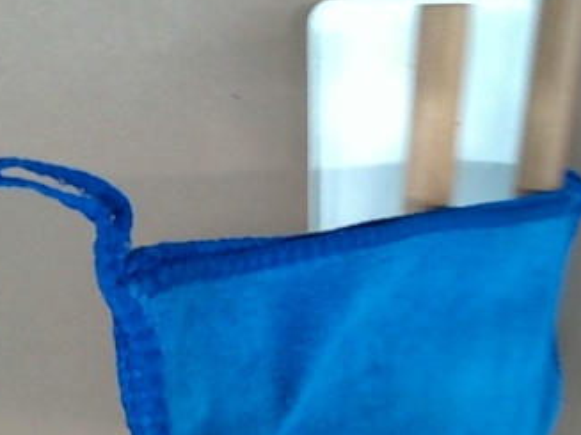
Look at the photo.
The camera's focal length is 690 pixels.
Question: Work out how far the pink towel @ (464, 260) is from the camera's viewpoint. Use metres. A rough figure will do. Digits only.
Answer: not in the image

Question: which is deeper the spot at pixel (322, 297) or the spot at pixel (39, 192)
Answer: spot at pixel (39, 192)

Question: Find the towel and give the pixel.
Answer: (352, 386)

